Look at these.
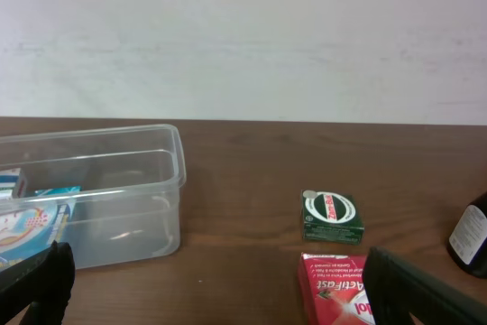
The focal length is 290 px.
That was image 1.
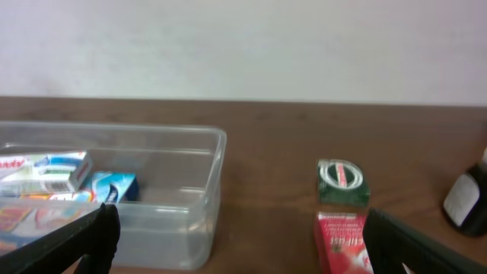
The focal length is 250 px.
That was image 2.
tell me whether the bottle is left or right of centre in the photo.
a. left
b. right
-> b.
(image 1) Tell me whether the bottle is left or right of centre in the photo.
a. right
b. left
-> a.
